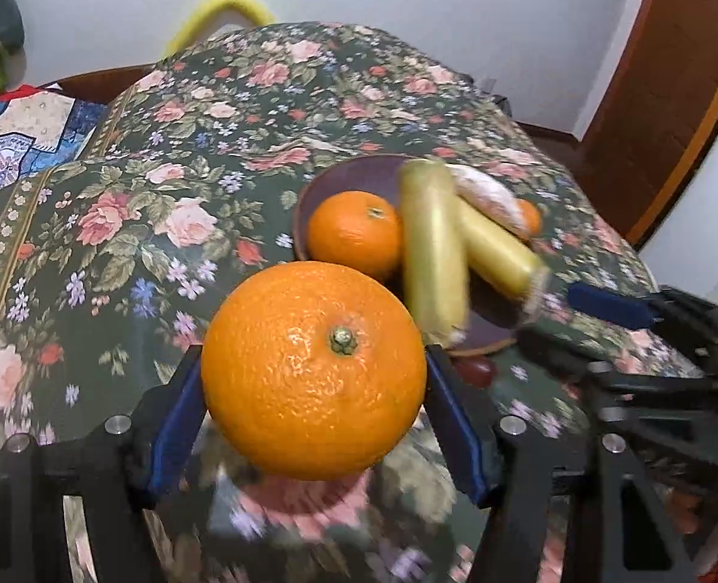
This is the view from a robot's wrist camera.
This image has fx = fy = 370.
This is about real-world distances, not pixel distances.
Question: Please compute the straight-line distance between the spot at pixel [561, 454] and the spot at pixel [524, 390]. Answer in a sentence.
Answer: As the crow flies, the spot at pixel [561, 454] to the spot at pixel [524, 390] is 0.156 m.

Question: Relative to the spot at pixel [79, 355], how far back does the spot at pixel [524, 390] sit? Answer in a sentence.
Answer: The depth gap between the spot at pixel [79, 355] and the farther spot at pixel [524, 390] is 0.055 m.

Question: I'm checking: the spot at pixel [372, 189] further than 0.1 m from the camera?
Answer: yes

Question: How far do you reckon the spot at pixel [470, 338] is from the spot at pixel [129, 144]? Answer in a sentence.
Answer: Between the spot at pixel [470, 338] and the spot at pixel [129, 144], the distance is 0.431 m.

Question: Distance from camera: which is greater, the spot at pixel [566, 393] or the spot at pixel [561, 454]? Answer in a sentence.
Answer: From the camera's viewpoint, the farther of the spot at pixel [566, 393] and the spot at pixel [561, 454] is the spot at pixel [566, 393].

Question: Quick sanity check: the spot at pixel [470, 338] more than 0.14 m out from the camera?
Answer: yes

